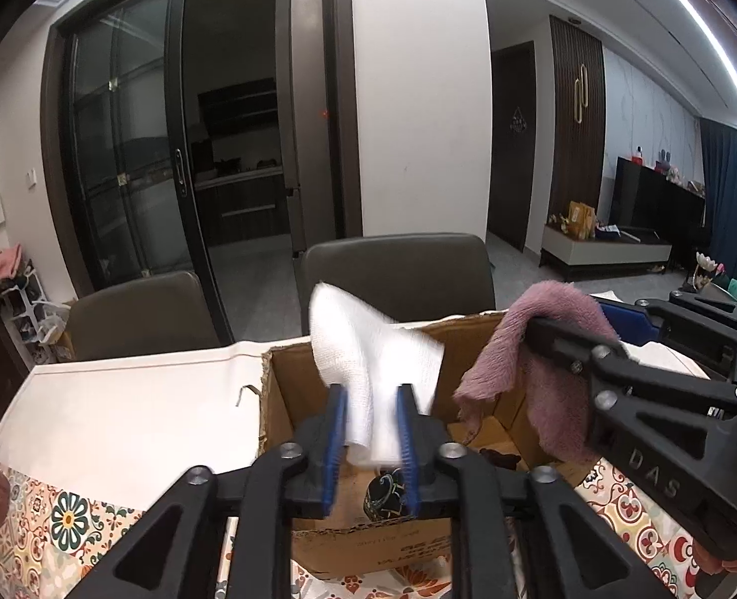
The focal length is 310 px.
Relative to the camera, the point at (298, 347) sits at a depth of 22.6 cm.
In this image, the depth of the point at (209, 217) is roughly 285.6 cm.
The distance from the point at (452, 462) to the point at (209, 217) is 339.0 cm.
